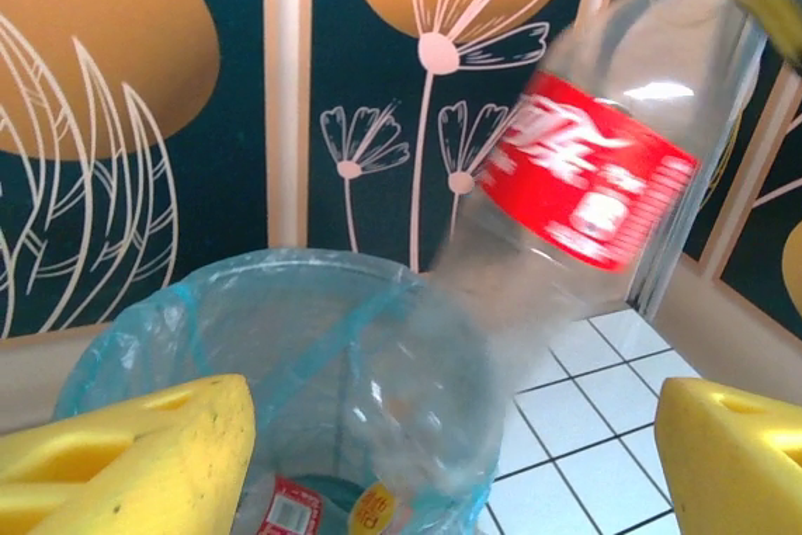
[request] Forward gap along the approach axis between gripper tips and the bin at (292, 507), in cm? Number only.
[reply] 21.4
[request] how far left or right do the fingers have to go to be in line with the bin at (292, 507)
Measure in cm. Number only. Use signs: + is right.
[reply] -12.5
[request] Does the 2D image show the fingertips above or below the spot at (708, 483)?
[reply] above
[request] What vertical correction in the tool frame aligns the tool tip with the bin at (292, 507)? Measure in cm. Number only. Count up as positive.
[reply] -34.0
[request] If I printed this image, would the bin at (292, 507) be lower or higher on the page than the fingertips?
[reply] lower
